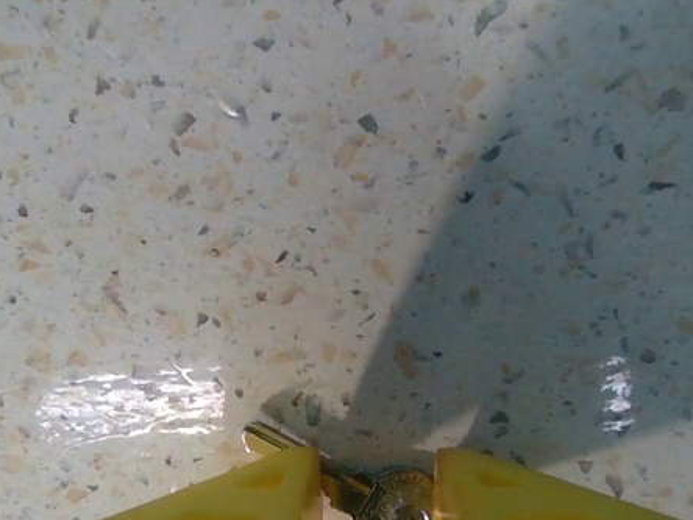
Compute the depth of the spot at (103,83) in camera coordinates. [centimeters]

about 8.7 centimetres

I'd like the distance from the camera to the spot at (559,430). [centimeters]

about 9.2 centimetres

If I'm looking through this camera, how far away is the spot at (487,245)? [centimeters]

about 8.7 centimetres

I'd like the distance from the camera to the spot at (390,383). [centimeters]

about 9.2 centimetres

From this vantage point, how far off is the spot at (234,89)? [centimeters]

about 8.5 centimetres

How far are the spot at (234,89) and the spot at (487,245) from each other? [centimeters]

about 4.2 centimetres

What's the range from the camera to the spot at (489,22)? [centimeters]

about 8.1 centimetres

